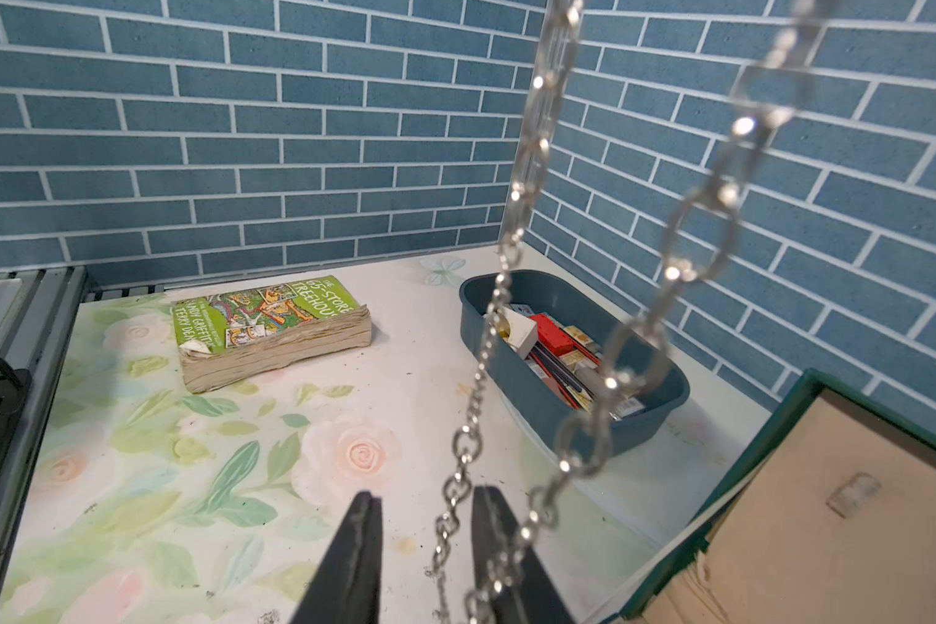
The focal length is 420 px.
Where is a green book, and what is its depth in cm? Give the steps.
Position in the image: (244, 332)
Endpoints: (179, 349), (358, 304)
Size in the image = sqrt((358 - 179)**2 + (349 - 304)**2) = 185 px
True size ~ 19.6 cm
Depth = focal length * true size / size in the image = 420 * 19.6 / 185 = 44.5 cm
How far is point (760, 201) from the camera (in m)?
0.498
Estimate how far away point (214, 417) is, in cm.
38.7
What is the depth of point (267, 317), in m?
0.471
